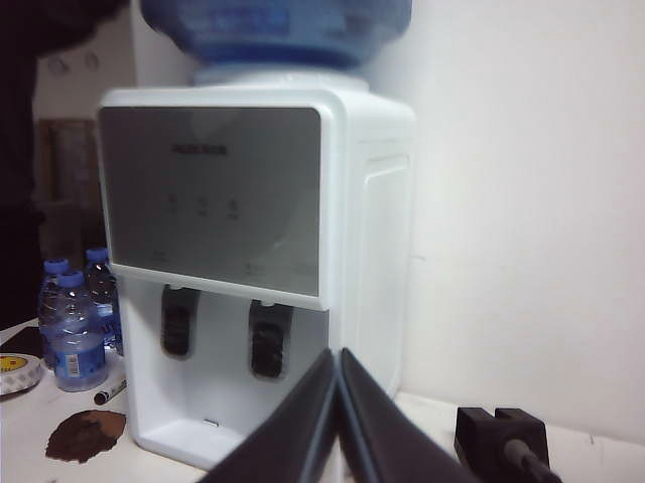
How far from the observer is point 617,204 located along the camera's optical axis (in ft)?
1.649

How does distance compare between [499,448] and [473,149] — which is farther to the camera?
[473,149]

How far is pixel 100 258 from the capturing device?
0.737 metres

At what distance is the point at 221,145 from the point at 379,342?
269 mm

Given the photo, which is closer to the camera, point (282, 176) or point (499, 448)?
point (282, 176)

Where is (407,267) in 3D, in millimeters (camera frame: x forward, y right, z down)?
(594, 103, 35)

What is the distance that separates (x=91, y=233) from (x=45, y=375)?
1608 mm

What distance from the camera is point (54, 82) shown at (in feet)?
7.122

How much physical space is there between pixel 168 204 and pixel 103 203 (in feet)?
0.270

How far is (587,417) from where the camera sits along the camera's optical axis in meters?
0.558

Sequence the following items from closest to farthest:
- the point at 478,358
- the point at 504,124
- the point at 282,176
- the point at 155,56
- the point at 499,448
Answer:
the point at 282,176
the point at 499,448
the point at 504,124
the point at 478,358
the point at 155,56

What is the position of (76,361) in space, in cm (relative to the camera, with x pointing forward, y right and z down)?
(61.4, -33.6, 16.2)

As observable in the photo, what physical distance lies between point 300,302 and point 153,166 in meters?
0.178

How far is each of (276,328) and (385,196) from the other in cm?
17.0

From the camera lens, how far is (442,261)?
22.91 inches

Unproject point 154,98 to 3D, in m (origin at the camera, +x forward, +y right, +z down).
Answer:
(0.394, -0.148, -0.122)

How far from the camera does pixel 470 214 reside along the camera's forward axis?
55.9 cm

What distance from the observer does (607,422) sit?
1.805 ft

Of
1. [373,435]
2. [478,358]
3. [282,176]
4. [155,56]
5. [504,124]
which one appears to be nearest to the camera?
[373,435]

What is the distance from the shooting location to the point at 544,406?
0.574 metres

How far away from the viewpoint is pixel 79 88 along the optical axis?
2276mm

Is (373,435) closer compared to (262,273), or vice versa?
(373,435)

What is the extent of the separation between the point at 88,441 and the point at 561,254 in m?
0.585
